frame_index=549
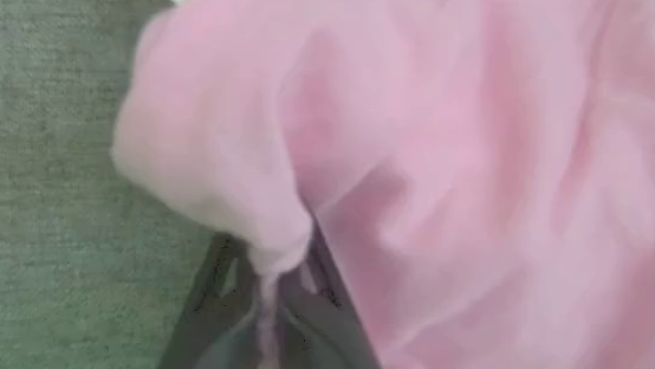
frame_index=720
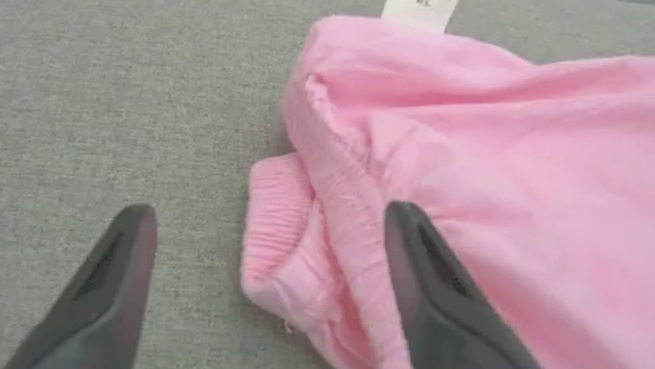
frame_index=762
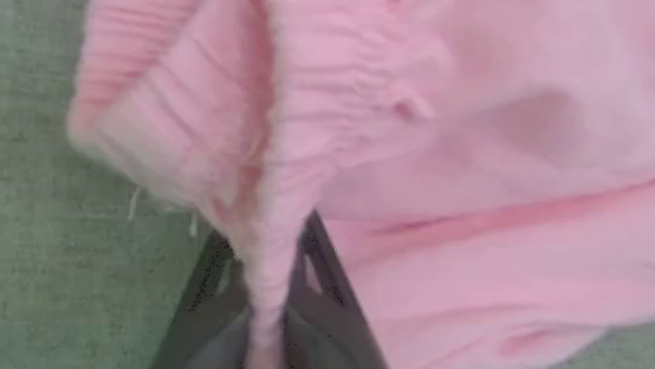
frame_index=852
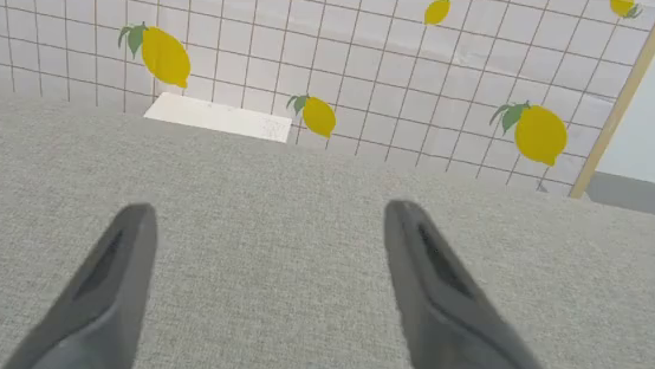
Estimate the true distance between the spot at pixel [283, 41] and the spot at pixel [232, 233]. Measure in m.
Approx. 0.550 metres.

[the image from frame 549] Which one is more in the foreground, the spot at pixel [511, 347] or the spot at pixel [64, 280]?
The spot at pixel [64, 280].

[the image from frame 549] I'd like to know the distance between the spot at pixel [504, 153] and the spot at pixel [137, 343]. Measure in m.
Approx. 0.082 metres.

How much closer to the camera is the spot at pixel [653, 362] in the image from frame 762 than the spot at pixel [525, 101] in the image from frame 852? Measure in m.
0.661 metres.

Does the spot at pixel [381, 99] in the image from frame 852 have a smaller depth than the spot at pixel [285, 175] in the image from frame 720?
No.

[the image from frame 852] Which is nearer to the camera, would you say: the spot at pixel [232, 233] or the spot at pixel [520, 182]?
The spot at pixel [232, 233].

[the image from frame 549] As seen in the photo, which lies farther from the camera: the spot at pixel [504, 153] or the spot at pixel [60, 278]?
The spot at pixel [504, 153].

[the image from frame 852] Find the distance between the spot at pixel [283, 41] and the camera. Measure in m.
Approx. 0.795 metres.

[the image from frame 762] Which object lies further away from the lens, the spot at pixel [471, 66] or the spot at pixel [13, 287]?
The spot at pixel [471, 66].

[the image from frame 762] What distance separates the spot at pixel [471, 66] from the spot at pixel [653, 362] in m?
Approx. 0.096 metres.

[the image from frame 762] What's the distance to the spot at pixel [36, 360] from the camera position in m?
Approx. 0.097 metres.

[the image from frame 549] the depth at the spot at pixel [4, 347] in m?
Approx. 0.093 metres.

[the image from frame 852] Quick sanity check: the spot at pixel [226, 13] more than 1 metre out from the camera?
No.

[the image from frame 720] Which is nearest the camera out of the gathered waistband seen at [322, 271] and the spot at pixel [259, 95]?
The gathered waistband seen at [322, 271].

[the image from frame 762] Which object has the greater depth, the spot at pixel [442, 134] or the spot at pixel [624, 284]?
The spot at pixel [624, 284].

